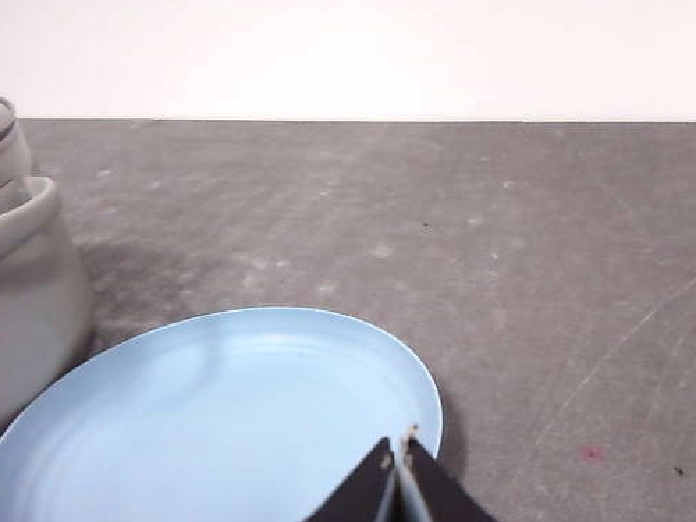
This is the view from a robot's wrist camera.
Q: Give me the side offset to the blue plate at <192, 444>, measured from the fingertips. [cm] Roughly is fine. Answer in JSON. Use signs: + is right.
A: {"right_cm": -10}
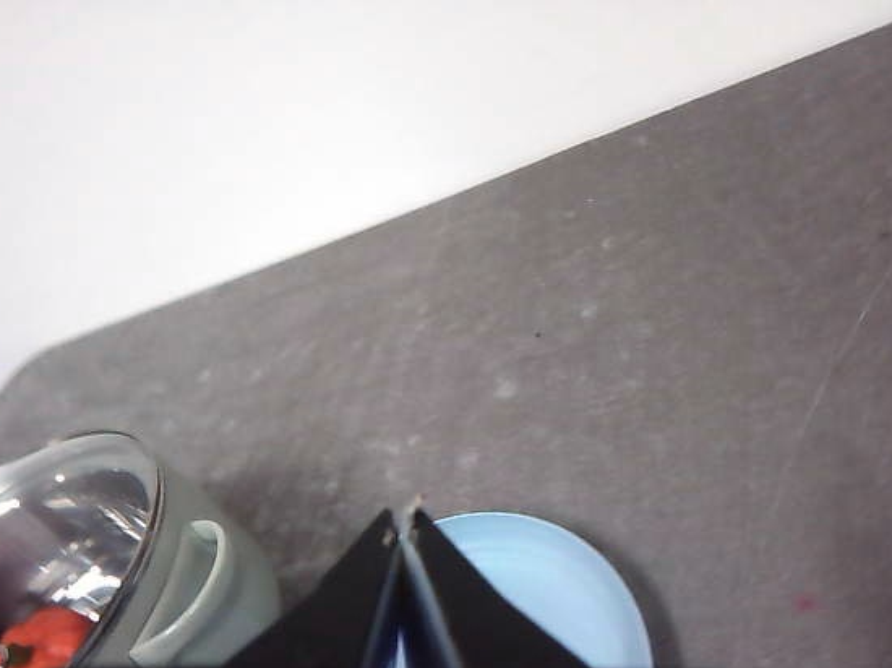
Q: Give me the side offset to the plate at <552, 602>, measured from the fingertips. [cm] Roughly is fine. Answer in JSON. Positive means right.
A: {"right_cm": 8}
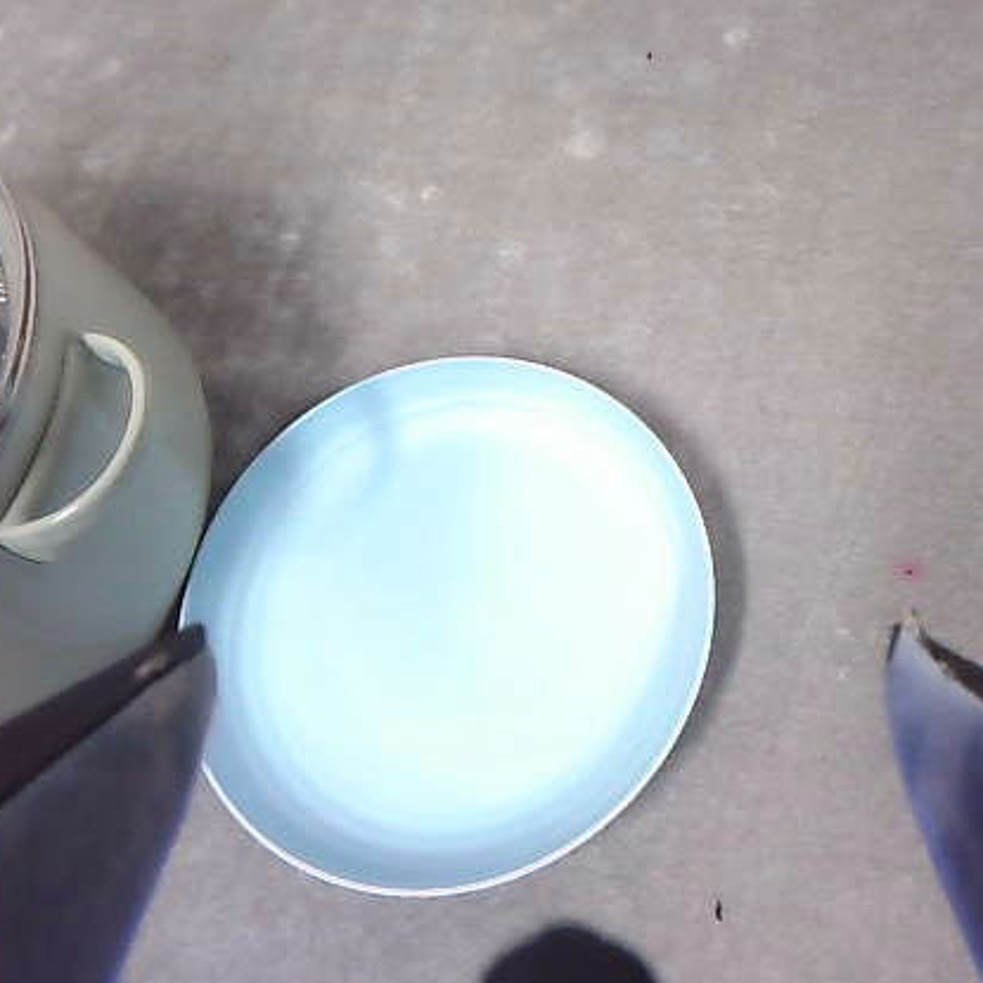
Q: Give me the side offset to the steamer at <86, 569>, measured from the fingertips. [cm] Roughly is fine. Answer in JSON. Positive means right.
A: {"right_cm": -15}
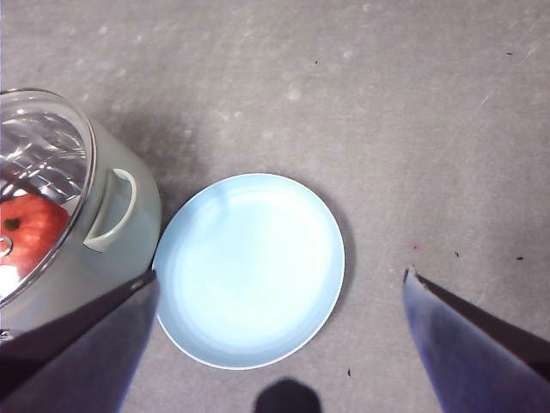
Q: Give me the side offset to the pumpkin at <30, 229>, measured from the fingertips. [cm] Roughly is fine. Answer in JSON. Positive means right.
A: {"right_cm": -23}
